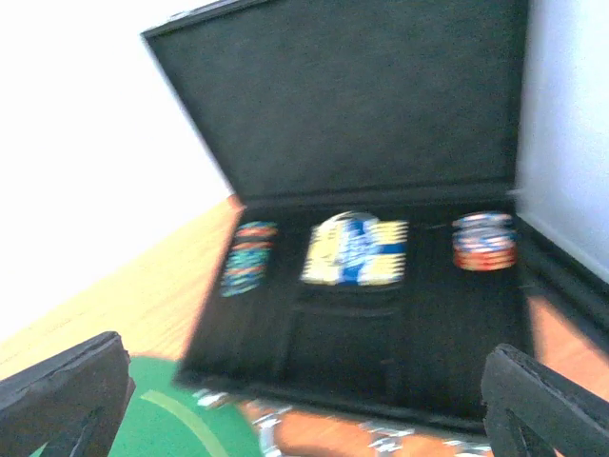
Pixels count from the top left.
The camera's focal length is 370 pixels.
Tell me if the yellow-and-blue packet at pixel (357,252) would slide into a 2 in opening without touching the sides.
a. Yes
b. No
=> b
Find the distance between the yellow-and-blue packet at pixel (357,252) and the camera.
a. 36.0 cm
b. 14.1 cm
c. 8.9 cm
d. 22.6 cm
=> a
